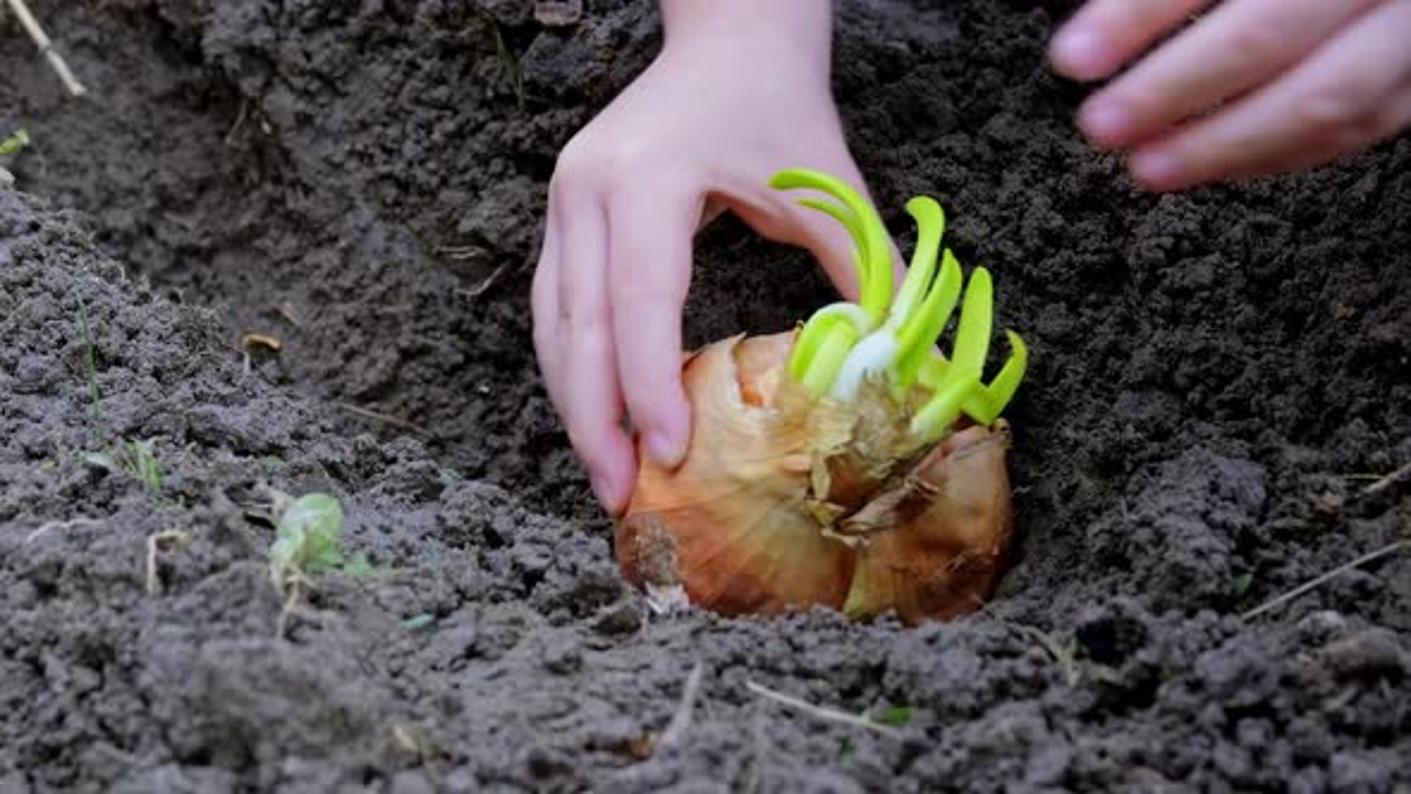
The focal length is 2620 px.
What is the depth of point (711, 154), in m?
0.643
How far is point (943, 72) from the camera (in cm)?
73.8
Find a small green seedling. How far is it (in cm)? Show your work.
Position in the image: (307, 546)
Edge pixels: (283, 634), (319, 493)
Size in pixels = √((319 − 283)² + (634 − 493)²) = 146 px
True size ≈ 3.0 cm
Depth = focal length × true size ÷ size in pixels = 2620 × 3.0 ÷ 146 = 53.8 cm
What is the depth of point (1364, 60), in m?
0.516
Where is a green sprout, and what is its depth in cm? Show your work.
Position in the image: (902, 319)
Edge pixels: (792, 170), (986, 424)
Size in pixels = √((986 − 792)² + (424 − 170)²) = 320 px
True size ≈ 7.3 cm
Depth = focal length × true size ÷ size in pixels = 2620 × 7.3 ÷ 320 = 59.8 cm
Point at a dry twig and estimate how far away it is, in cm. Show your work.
Position in the image: (821, 711)
Edge pixels: (744, 685), (900, 735)
Size in pixels = √((900 − 744)² + (735 − 685)²) = 164 px
True size ≈ 3.2 cm
Depth = focal length × true size ÷ size in pixels = 2620 × 3.2 ÷ 164 = 51.1 cm
